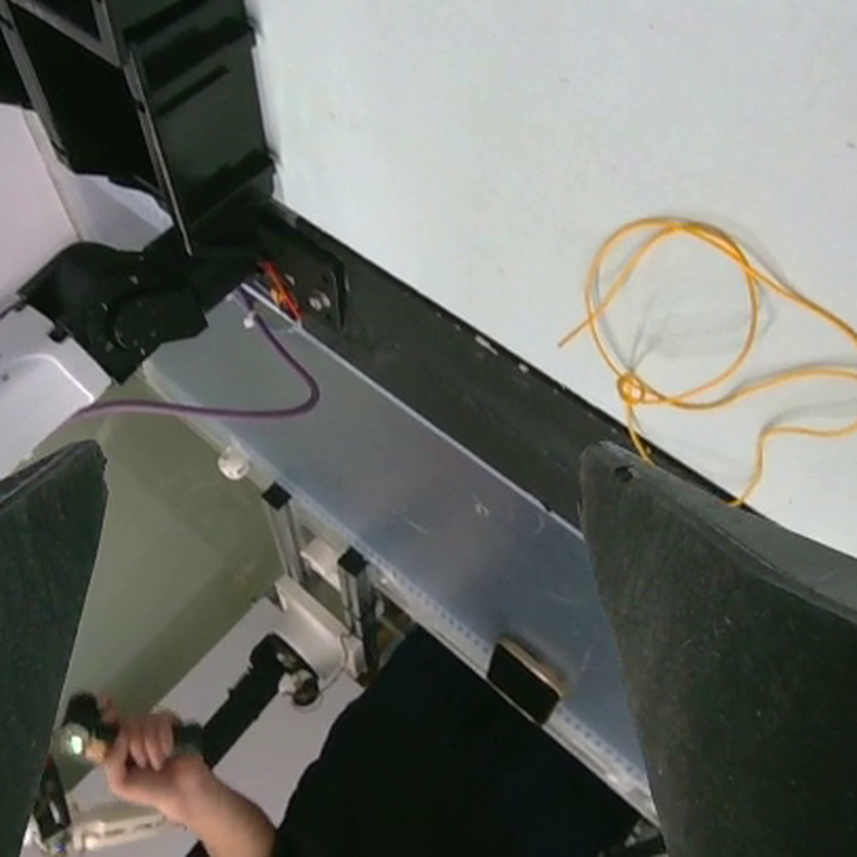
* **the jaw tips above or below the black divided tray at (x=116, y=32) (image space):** Below.
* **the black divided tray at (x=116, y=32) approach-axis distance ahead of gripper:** 25.0 cm.
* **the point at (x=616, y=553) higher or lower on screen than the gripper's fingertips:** Lower.
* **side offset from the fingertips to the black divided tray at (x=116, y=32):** Left 9.8 cm.
